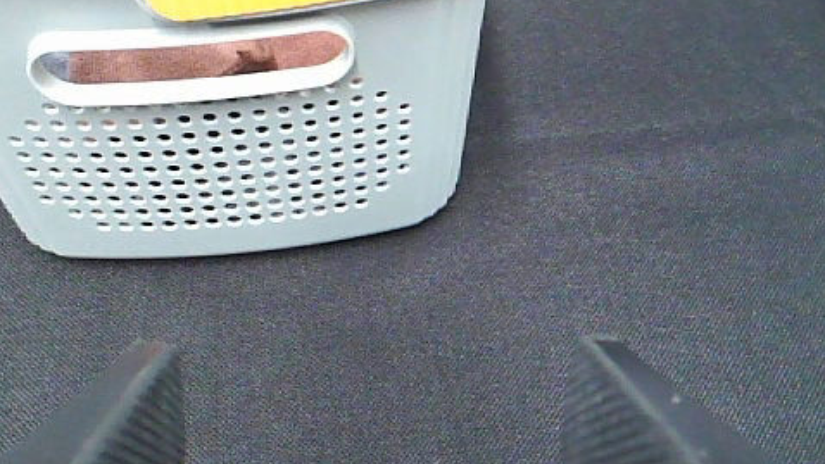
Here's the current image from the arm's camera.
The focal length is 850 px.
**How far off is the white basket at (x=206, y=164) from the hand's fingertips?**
~265 mm.

